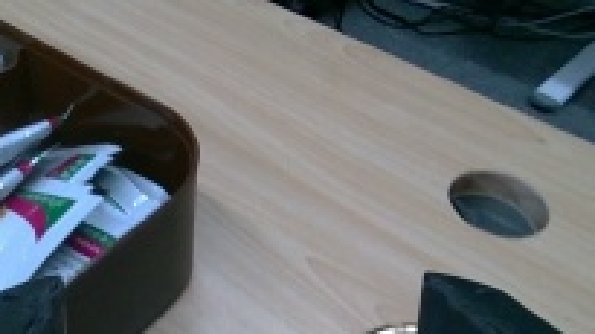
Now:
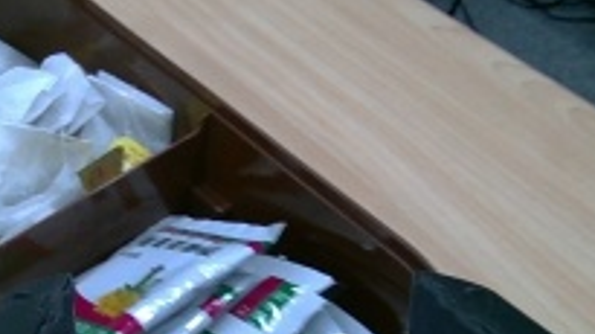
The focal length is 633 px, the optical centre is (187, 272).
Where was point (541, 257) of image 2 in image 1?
[316, 145]
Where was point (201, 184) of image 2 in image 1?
[33, 111]
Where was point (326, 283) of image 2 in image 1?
[116, 150]
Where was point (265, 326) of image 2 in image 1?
[67, 179]
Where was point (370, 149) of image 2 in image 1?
[182, 88]
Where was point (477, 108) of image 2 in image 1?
[270, 53]
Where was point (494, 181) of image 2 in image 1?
[282, 99]
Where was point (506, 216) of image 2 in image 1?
[290, 121]
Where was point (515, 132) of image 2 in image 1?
[300, 65]
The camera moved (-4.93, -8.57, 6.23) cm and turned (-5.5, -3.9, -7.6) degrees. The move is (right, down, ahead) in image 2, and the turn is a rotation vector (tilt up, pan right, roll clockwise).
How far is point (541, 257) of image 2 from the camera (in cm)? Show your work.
Match in image 1: (316, 145)
Lens distortion: small
Without the rotation = (316, 145) rotated by (5.5, 3.9, 7.6) degrees = (386, 100)
Parallax in y = 100 - 257 = -157 px
Pixels from centre = 100 - 272 = -172 px
Depth = (focal length * move down - pixels from centre * move ahead) / parallax = (633 * (-8.57) - (-172) * 6.23) / (-157) = (-5424.81 - (-1071.56)) / (-157) = -4353.25 / (-157) = 27.7 cm
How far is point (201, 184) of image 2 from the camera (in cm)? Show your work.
Match in image 1: (33, 111)
Lens distortion: small
Without the rotation = (33, 111) rotated by (5.5, 3.9, 7.6) degrees = (101, 31)
Parallax in y = 31 - 184 = -153 px
Pixels from centre = 31 - 272 = -241 px
Depth = (focal length * move down - pixels from centre * move ahead) / parallax = (633 * (-8.57) - (-241) * 6.23) / (-153) = (-5424.81 - (-1501.43)) / (-153) = -3923.38 / (-153) = 25.6 cm
